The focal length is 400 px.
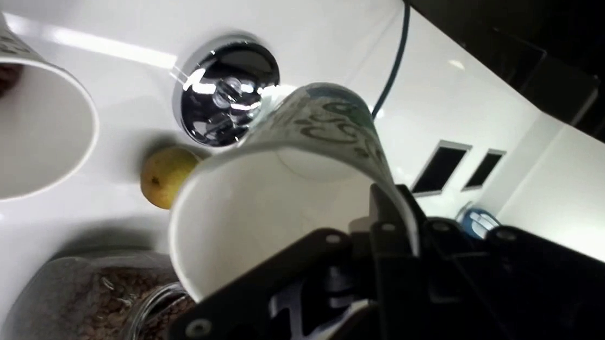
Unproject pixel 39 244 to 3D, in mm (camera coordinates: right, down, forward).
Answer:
(-265, 75, 415)

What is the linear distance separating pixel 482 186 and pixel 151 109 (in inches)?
57.17

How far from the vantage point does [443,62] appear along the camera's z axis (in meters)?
0.748

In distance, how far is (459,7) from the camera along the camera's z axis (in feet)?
6.123

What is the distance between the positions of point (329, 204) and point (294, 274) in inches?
4.53

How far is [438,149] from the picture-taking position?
1004 mm

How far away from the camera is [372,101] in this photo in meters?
0.657

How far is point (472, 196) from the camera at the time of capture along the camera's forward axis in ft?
5.072

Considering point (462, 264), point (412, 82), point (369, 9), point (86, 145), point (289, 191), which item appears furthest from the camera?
point (412, 82)

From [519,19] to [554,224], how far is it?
151.7cm

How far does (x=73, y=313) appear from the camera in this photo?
1.285 ft

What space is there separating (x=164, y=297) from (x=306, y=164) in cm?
25.5

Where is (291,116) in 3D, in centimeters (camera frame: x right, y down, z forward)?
(-0.4, -2.2, 16.3)

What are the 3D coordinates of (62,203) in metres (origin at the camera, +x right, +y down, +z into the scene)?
(-0.235, 0.033, 0.403)

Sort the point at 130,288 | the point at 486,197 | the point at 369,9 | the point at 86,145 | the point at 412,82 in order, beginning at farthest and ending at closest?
the point at 486,197 → the point at 412,82 → the point at 369,9 → the point at 130,288 → the point at 86,145

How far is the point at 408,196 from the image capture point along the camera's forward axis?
0.153 metres

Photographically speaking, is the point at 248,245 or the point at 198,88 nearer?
the point at 248,245

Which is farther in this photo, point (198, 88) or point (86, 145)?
point (198, 88)

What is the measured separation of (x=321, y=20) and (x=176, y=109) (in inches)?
7.91

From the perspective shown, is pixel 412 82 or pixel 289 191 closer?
pixel 289 191

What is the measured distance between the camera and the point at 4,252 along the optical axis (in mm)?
395

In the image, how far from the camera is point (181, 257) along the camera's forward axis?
6.10 inches

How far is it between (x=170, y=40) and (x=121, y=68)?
1.96 inches
